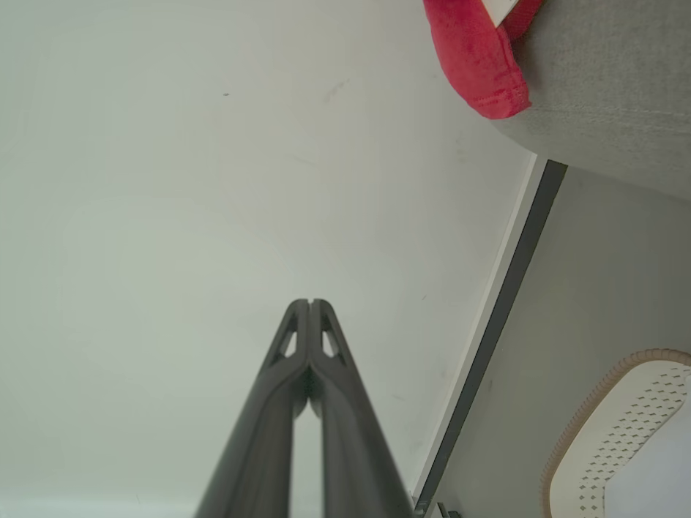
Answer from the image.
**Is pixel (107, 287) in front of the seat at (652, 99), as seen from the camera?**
No.

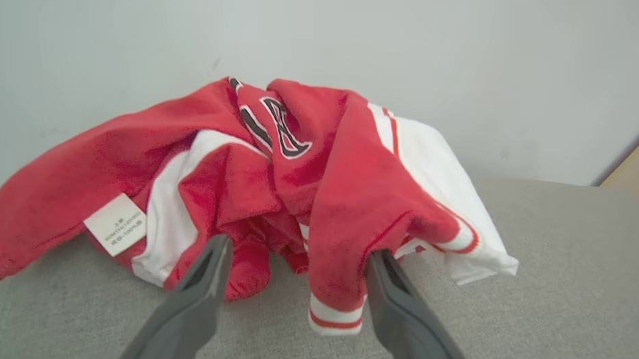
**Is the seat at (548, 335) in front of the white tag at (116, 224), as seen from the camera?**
No.

